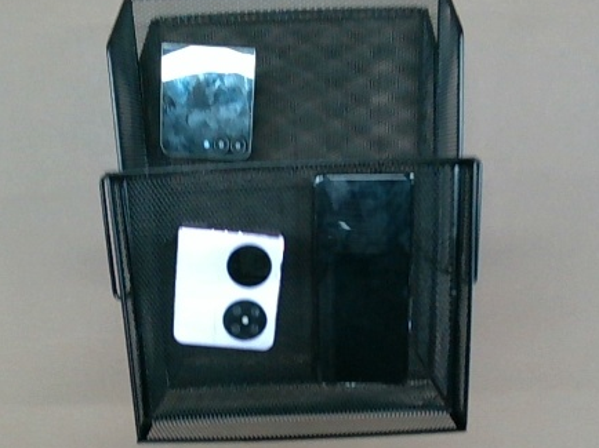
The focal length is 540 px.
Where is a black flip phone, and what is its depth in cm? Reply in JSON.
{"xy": [209, 99], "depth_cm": 41.4}
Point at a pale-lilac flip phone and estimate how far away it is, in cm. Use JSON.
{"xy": [228, 290], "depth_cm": 38.2}
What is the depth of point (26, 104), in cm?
49.0
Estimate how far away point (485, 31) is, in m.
0.479
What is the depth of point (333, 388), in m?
0.464
